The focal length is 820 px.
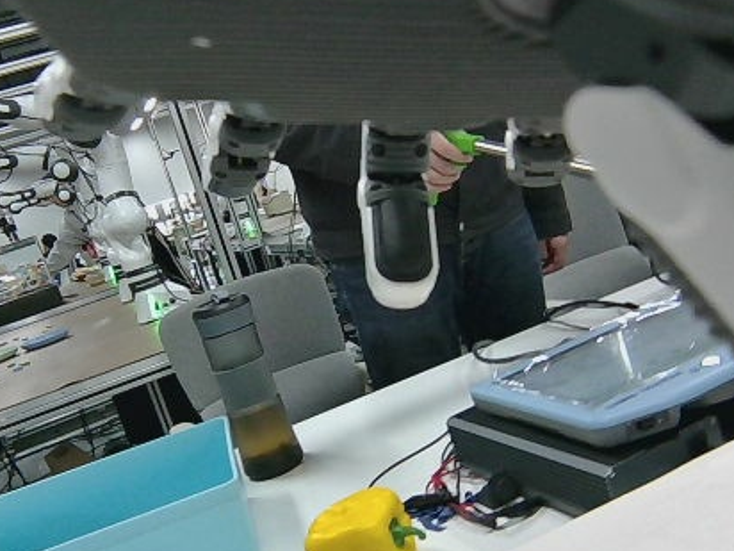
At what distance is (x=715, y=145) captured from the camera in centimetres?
8.3

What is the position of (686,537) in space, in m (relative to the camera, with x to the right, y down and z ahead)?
(0.186, 0.153, 0.488)

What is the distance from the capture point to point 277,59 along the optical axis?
9.0cm

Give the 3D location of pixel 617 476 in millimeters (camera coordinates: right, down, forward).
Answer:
(193, 156, 647)

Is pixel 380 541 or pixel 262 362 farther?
pixel 262 362

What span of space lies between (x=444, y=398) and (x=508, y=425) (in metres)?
0.328

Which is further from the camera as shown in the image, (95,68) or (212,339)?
(212,339)

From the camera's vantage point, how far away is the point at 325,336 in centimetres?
206.9

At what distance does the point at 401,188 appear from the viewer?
8.66 inches

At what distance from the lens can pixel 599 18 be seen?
0.076m

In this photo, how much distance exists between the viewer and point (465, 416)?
2.775ft

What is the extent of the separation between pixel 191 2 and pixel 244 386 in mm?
950

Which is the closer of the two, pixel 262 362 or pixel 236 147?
pixel 236 147

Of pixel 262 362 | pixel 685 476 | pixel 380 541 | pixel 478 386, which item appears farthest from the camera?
pixel 262 362

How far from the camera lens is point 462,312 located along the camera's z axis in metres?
1.483

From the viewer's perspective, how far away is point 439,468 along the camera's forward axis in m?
0.889

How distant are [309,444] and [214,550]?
0.345m

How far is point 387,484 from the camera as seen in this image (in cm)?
89.5

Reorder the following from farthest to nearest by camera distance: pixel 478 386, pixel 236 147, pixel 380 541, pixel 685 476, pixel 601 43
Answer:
pixel 478 386 > pixel 380 541 > pixel 685 476 > pixel 236 147 > pixel 601 43

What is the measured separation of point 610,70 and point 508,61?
0.036ft

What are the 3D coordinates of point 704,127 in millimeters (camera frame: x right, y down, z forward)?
(33, -14, 83)

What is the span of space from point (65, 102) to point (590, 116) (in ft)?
0.382

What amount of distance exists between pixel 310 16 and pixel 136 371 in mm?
2134
